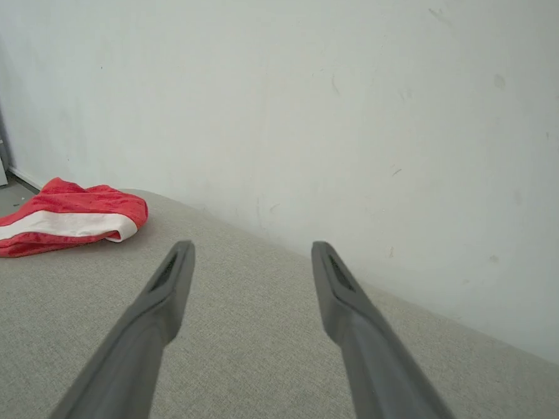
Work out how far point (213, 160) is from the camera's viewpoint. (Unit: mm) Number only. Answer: 657
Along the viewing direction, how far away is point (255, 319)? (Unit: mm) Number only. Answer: 307
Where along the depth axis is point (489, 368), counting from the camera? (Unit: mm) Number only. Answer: 306
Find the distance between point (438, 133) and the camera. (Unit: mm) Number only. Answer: 414
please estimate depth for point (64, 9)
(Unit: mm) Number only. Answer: 769
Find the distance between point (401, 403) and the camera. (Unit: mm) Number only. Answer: 56
